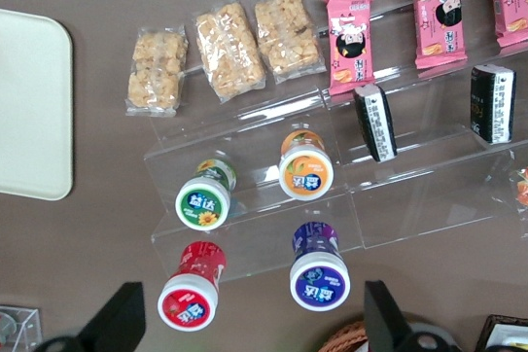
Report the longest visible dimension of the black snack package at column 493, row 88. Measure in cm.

Around 8.0 cm

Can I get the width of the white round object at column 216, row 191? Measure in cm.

Around 5.5 cm

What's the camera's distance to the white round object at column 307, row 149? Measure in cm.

Around 36.9 cm

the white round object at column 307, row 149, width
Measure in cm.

Around 5.3 cm

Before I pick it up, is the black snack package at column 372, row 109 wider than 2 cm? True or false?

True

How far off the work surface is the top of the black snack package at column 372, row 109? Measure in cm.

Around 14.4 cm

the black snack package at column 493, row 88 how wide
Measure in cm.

Around 4.3 cm

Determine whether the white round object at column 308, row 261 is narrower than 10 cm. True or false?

True

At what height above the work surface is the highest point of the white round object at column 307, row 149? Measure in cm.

Around 17.0 cm

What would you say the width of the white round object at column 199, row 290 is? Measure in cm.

Around 5.5 cm

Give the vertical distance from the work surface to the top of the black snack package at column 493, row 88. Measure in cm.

Around 14.3 cm

